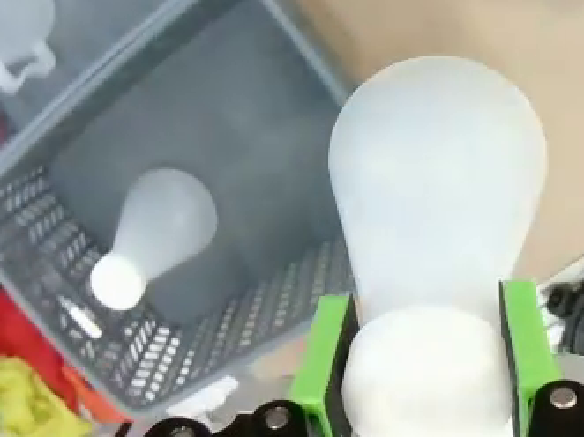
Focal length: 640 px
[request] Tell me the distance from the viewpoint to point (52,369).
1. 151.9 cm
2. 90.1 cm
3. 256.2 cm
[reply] 1. 151.9 cm
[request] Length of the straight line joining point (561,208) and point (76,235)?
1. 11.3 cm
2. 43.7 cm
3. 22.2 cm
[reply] 2. 43.7 cm
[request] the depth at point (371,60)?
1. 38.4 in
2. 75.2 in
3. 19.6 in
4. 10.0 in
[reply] 3. 19.6 in
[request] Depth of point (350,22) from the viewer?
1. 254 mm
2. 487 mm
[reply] 2. 487 mm
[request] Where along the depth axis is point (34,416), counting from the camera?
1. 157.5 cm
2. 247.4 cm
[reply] 1. 157.5 cm
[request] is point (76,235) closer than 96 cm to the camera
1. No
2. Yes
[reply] 2. Yes
